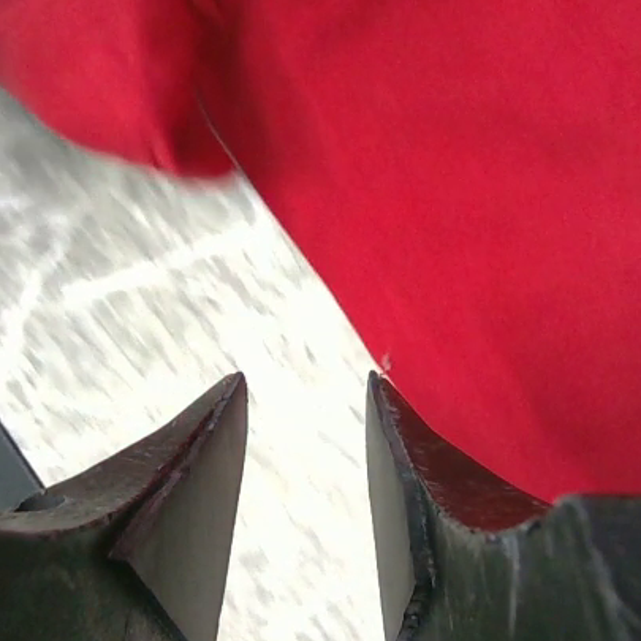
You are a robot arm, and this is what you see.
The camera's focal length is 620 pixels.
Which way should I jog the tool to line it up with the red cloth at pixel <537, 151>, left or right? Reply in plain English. Confirmed: right.
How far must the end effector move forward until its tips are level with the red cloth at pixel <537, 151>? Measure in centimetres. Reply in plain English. That'd be 8.0 centimeters.
